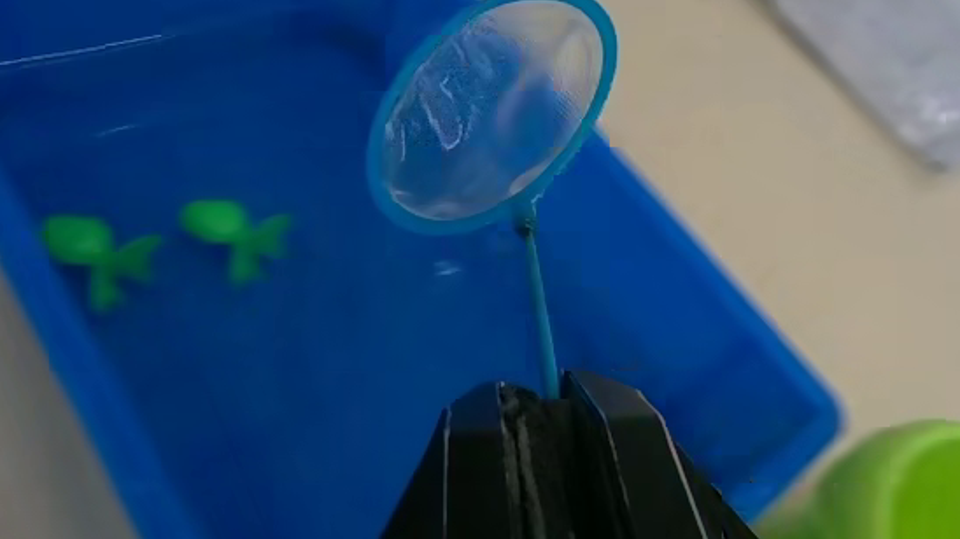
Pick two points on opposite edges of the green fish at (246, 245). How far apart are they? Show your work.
Real size ~ 3.3 cm
Edges: (182, 229), (284, 255)
Size in the image = sqrt((284 - 182)**2 + (255 - 229)**2) = 105 px
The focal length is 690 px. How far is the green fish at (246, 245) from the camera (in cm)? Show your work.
Distance = focal length * real size / size in the image = 690 * 3.3 / 105 = 21.7 cm
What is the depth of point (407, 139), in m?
0.179
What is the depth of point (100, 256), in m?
0.209
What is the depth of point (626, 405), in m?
0.076
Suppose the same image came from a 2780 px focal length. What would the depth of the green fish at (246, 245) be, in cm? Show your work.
Distance = focal length * real size / size in the image = 2780 * 3.3 / 105 = 87.4 cm
